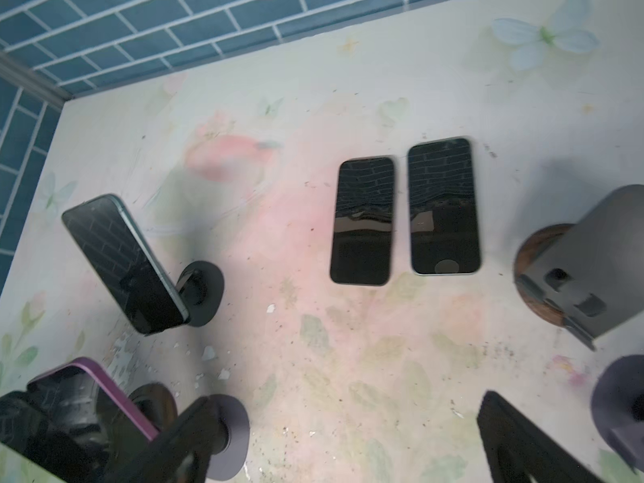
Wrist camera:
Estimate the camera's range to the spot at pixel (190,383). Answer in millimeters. 356 mm.
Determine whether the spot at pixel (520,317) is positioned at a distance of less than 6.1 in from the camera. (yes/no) No.
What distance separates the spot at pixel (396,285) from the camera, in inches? 11.7 in.
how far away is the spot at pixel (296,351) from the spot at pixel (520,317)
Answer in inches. 9.4 in.
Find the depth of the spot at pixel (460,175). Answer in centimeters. 29.5 cm.
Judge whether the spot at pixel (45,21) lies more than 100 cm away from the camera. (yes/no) No.
